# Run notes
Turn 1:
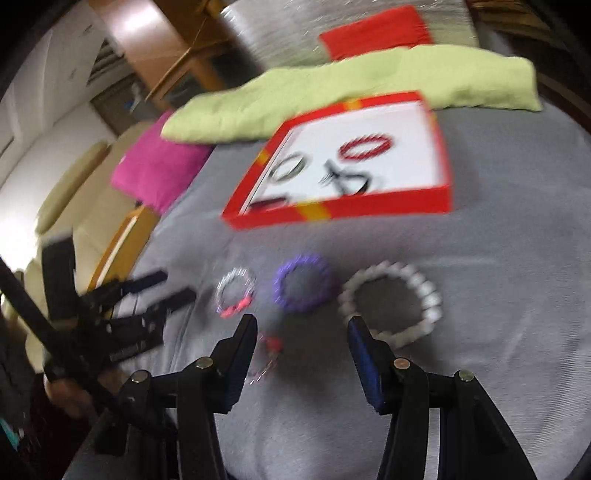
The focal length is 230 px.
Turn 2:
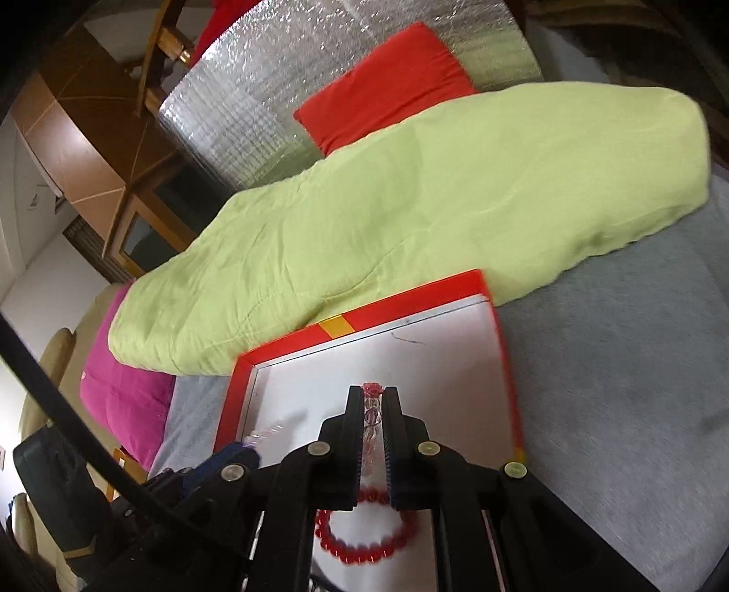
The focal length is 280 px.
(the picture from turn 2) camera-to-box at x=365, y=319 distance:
9 inches
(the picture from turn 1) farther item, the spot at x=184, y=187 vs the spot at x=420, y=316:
The spot at x=184, y=187
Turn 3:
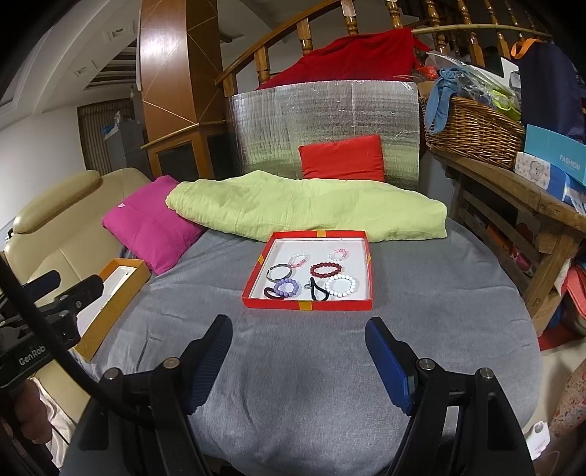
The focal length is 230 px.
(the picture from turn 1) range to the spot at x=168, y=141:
20 inches
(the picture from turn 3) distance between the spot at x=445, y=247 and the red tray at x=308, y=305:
17 inches
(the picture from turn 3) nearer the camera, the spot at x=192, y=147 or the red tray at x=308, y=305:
The red tray at x=308, y=305
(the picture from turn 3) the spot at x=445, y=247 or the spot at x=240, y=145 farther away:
The spot at x=240, y=145
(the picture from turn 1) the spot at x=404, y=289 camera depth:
6 inches
